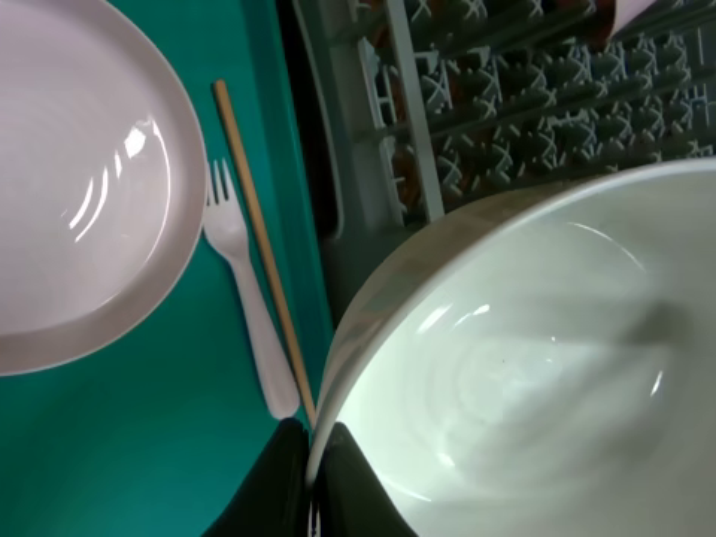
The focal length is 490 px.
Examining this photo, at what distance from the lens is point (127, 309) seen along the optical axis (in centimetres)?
23.6

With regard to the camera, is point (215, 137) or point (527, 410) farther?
point (215, 137)

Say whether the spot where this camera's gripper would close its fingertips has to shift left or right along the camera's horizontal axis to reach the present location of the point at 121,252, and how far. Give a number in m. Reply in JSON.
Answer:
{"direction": "left", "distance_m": 0.113}

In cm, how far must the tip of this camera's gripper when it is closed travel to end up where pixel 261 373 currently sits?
19.9

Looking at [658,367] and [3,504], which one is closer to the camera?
[658,367]

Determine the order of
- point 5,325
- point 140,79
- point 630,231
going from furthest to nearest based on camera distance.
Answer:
point 140,79 > point 5,325 > point 630,231

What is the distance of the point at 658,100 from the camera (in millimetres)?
487

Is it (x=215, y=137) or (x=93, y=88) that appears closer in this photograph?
(x=93, y=88)

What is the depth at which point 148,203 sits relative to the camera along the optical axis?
0.249 m

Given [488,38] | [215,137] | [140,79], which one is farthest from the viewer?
[488,38]

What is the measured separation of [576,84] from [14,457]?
46.5 cm

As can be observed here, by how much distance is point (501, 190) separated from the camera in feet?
1.272

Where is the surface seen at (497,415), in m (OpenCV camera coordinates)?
(0.036, 0.038, 0.130)

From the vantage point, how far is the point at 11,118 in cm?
21.4

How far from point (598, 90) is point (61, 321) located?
435mm

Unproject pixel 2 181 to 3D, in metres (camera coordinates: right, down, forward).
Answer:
(-0.168, -0.041, 0.213)

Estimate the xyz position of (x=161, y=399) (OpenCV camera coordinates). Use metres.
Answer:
(-0.109, 0.073, 0.261)

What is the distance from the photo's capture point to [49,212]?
224 mm

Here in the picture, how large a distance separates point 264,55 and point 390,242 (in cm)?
13.3

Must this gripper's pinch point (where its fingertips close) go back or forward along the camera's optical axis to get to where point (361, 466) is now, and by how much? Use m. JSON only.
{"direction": "back", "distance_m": 0.022}

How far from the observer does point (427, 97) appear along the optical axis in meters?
0.329

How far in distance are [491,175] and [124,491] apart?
1.039ft

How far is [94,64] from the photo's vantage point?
23.2 centimetres

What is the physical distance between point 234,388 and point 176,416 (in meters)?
0.036

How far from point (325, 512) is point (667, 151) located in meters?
0.540

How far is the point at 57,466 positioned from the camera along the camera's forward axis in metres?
0.233

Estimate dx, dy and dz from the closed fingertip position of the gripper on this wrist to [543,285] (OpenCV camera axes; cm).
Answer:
(5.4, -3.0, 2.5)
